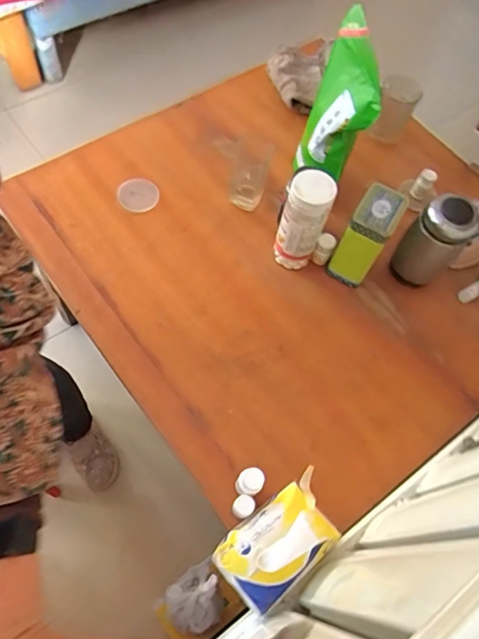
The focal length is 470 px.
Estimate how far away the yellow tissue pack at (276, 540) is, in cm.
60.8
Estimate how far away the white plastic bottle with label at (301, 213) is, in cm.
75.0
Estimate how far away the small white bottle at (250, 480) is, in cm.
64.4
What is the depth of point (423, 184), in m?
0.87
